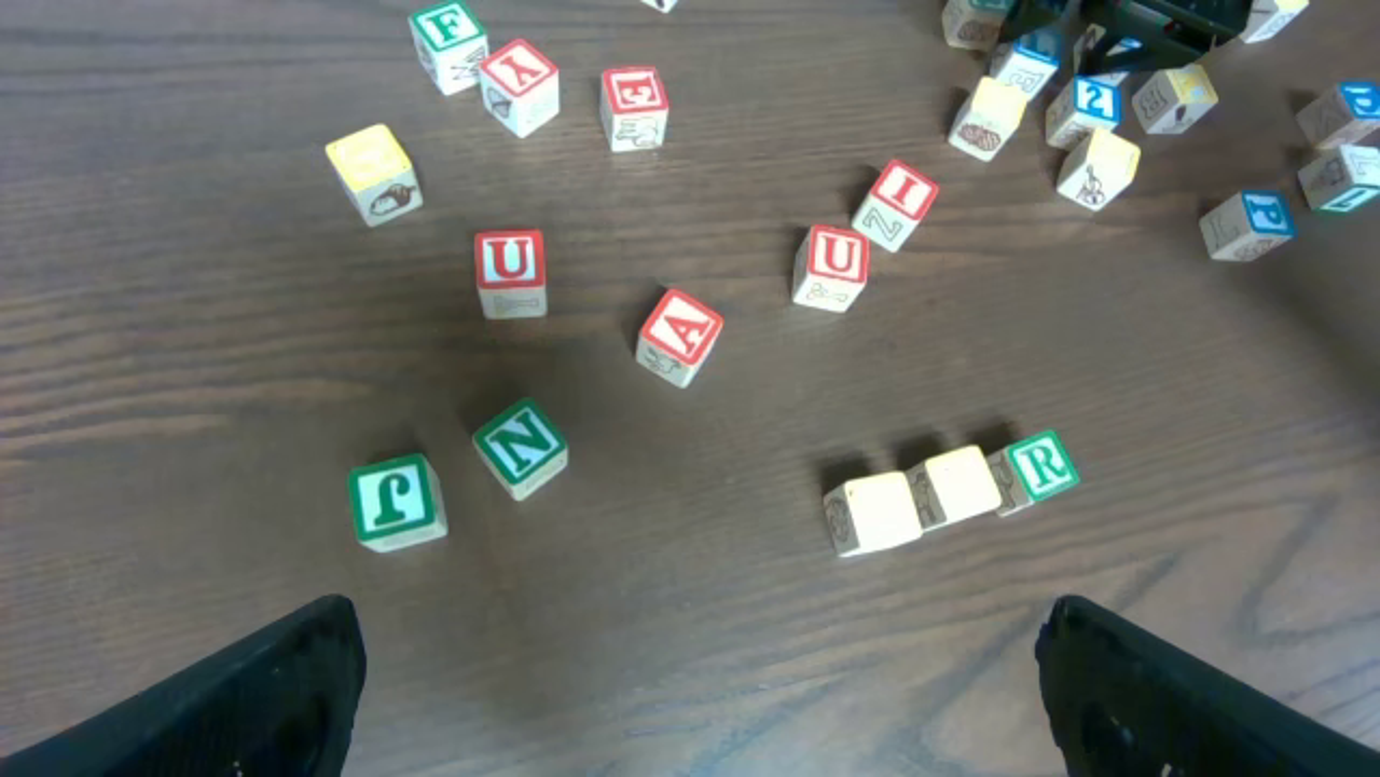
<question>Treated as a south-up map, would the yellow-topped block at 367,154 lie to the north of the green block at 525,452?
A) yes
B) no</question>
<answer>B</answer>
<question>If the image is revealed gradually from the bottom up, which of the yellow-topped block at 367,154 or the green block at 525,452 appears last?
A) the yellow-topped block
B) the green block</question>
<answer>A</answer>
